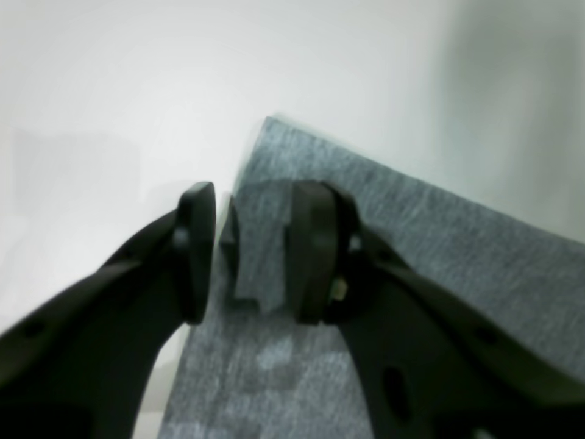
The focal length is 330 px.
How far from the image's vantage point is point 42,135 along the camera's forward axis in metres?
0.136

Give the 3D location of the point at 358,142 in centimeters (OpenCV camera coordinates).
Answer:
(2.7, -3.2, 13.9)

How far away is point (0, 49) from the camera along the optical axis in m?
0.134

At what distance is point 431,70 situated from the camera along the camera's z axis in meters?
0.138

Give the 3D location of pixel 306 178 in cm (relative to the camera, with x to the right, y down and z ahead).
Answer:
(0.5, -1.7, 13.7)

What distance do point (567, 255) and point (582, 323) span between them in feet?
0.098

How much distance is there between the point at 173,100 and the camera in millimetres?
137

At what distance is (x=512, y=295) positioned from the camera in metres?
0.145

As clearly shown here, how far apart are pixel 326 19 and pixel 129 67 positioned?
8.5 centimetres

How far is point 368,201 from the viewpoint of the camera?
139 millimetres

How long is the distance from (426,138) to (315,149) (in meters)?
0.045

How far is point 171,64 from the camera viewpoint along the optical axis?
0.448 feet

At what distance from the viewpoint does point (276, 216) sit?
5.45 inches

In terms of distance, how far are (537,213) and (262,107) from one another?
0.393 ft

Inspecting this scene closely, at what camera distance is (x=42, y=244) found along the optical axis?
0.454 ft

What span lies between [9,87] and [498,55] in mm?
205

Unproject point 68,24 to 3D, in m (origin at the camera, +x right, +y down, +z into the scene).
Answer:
(-0.096, -0.084, 0.134)

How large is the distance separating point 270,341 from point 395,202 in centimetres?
7.9
